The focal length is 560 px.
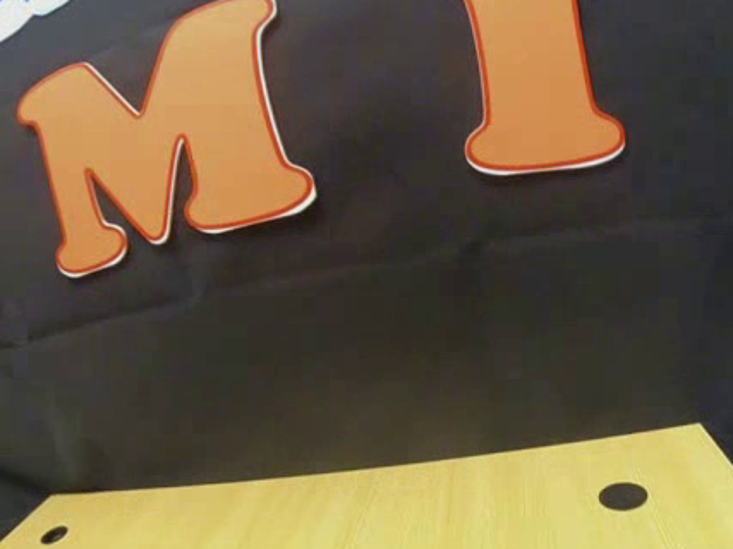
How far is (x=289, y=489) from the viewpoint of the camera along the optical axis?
67.8cm

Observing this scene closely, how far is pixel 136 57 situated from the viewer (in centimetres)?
56.3

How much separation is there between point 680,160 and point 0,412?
1.073 metres

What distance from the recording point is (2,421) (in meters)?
0.790

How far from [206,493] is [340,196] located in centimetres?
50.5

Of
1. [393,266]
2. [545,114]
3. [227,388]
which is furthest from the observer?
[227,388]

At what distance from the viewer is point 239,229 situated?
614 millimetres

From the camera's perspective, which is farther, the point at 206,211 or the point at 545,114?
the point at 206,211

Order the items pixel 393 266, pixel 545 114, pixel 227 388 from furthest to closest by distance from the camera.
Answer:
pixel 227 388, pixel 393 266, pixel 545 114

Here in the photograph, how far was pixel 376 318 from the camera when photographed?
2.048 feet

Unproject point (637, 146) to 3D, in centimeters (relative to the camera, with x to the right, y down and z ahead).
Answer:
(26.9, -16.7, 51.7)

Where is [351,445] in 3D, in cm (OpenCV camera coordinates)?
(-2.4, 24.8, 68.5)

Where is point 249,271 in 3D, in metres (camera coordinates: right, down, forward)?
(-0.134, -0.008, 0.629)

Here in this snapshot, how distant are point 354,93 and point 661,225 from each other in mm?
358

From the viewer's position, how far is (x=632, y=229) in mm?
543

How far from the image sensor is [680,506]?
432mm

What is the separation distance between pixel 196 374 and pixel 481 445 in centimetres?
38.4

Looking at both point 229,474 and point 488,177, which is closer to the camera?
point 488,177

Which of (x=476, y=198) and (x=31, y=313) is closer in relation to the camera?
(x=476, y=198)

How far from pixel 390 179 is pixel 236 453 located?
46.3cm

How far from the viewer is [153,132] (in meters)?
0.590

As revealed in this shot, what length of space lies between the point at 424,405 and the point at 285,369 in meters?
0.178

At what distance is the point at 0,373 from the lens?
0.754 metres
